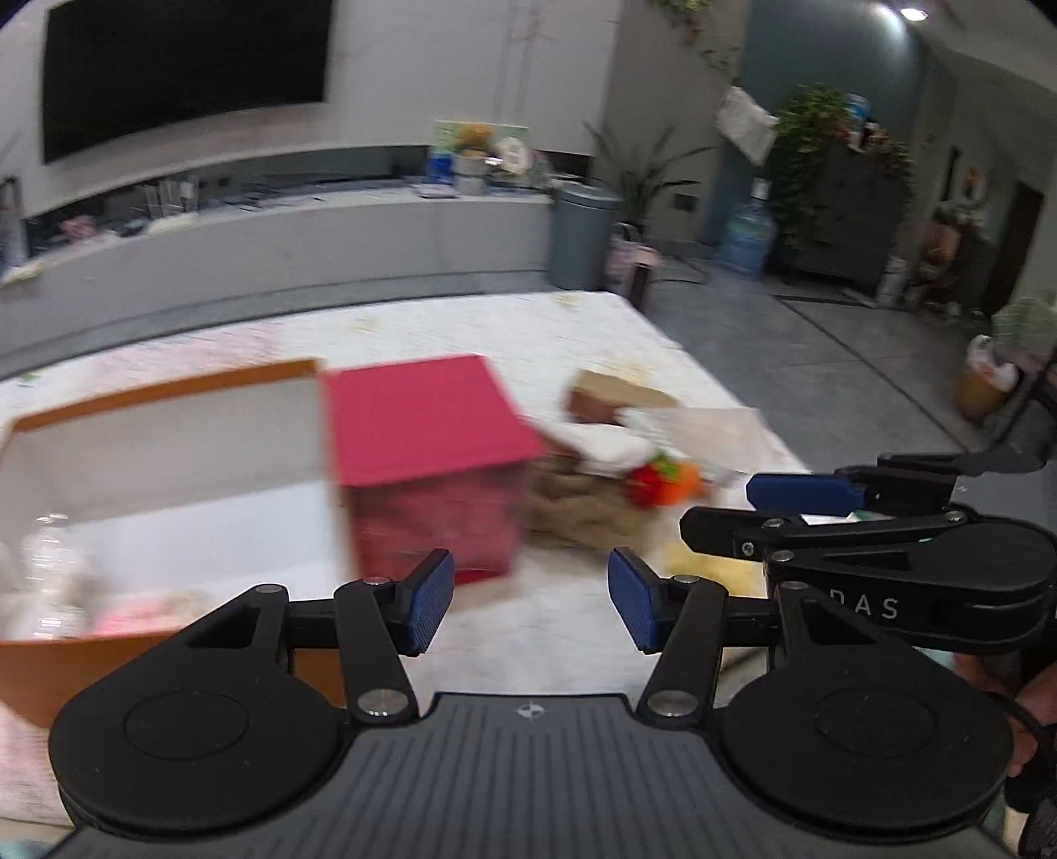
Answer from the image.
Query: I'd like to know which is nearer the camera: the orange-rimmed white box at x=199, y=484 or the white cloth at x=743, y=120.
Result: The orange-rimmed white box
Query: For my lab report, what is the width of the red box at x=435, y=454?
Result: 11.7 cm
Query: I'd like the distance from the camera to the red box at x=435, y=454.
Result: 29.2 cm
